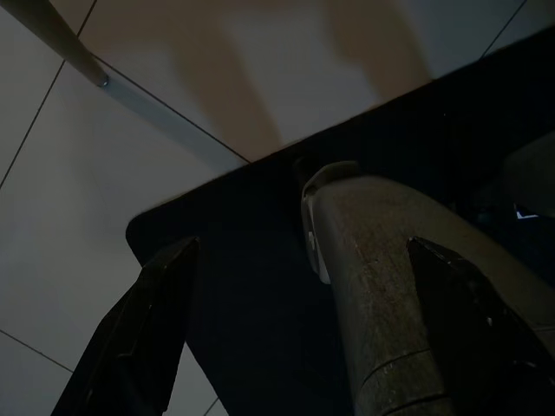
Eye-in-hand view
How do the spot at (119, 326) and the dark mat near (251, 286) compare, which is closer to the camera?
the spot at (119, 326)
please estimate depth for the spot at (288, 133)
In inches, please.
22.7 inches
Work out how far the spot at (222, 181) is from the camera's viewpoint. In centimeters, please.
58.2 centimeters
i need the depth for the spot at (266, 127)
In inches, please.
22.5 inches
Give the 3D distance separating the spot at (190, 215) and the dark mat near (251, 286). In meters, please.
0.168 meters
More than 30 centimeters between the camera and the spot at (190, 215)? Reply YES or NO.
YES
